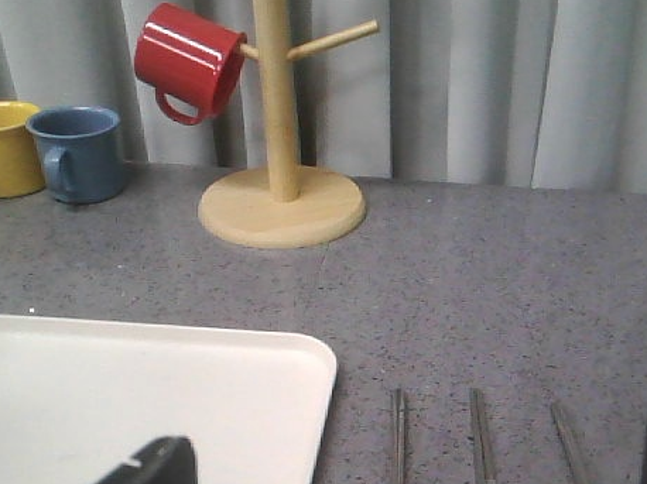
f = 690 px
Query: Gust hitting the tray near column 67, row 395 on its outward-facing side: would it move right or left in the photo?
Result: right
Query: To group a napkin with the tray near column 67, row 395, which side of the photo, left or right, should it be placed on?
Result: left
